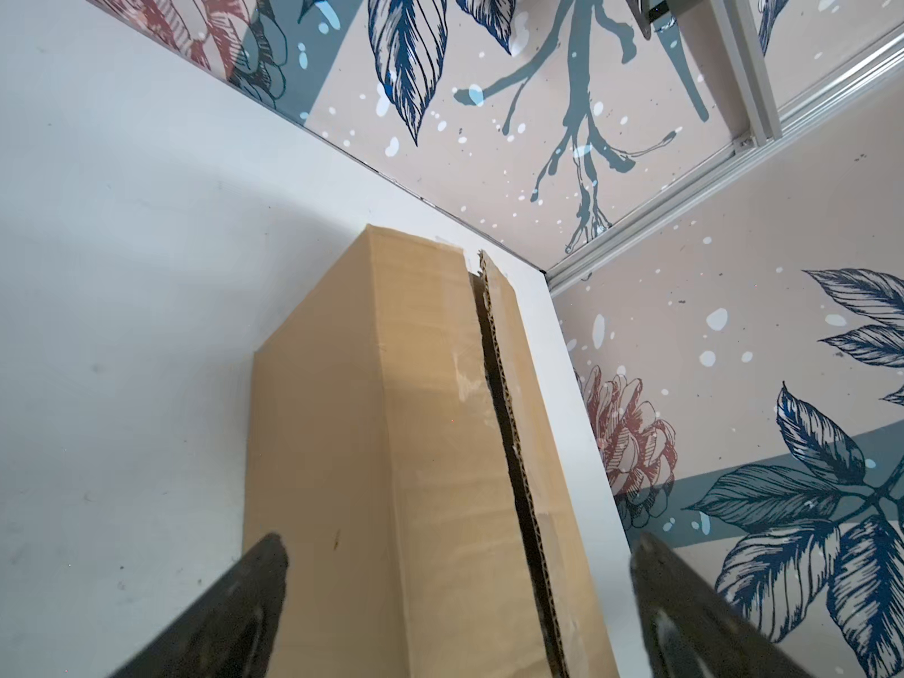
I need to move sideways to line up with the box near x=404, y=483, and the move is 2.0 cm to the left.
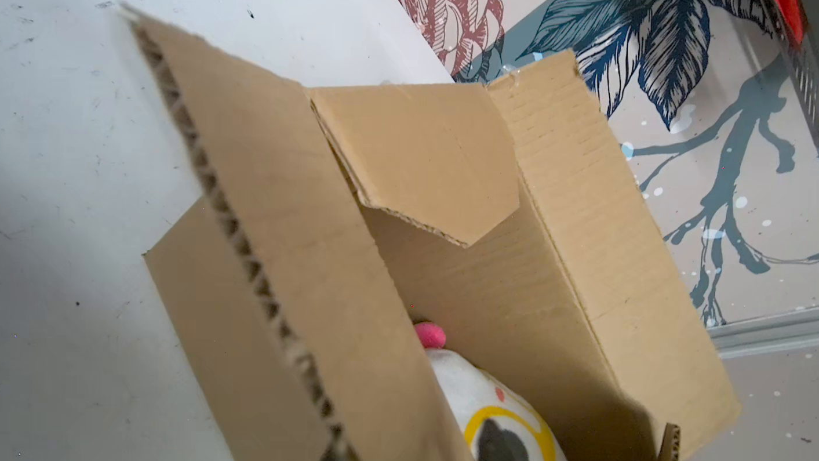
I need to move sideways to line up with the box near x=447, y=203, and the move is 1.3 cm to the right.
